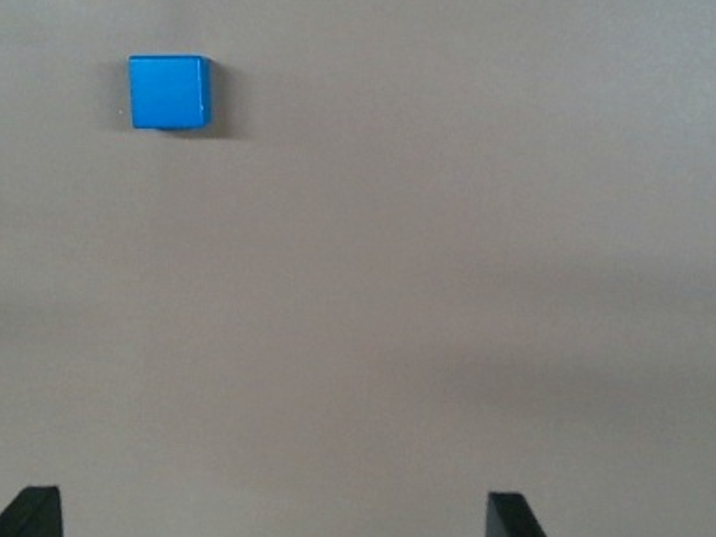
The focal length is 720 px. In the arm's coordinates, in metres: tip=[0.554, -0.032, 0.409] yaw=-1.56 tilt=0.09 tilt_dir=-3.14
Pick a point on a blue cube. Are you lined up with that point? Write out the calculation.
Blue cube: pixel (168, 84)
Spot straight below the gripper: (310, 218)
Error right in the picture ≈ -0.096 m
Error up in the picture ≈ 0.103 m
Picture right, in the arm's axes = (cos(yaw), sin(yaw)) = (cos(-1.56), sin(-1.56)) = (0.011, -1.000)
Picture up, in the arm's axes = (-sin(yaw), cos(yaw)) = (1.000, 0.011)
Move = error right · picture right + error up · picture up = -0.096 · (0.011, -1.000) + 0.103 · (1.000, 0.011) = (0.102, 0.097) m
Target = tip + move = (0.554, -0.032) + (0.102, 0.097) = (0.656, 0.065) m
Length of the move = √(0.102² + 0.097²) = 0.141 m
Lined up (within 0.02 m)? 0.141 ≥ 0.02, so no
